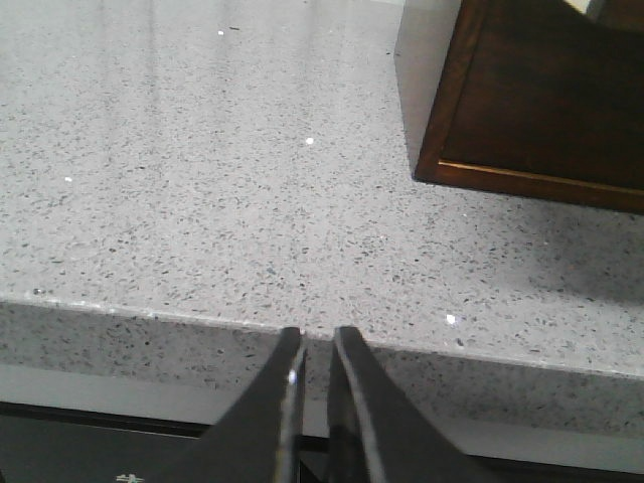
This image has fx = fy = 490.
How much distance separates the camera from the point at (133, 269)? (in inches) 8.1
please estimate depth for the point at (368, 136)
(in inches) 13.3
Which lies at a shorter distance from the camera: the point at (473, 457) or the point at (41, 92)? point at (473, 457)
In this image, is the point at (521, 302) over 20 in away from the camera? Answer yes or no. no
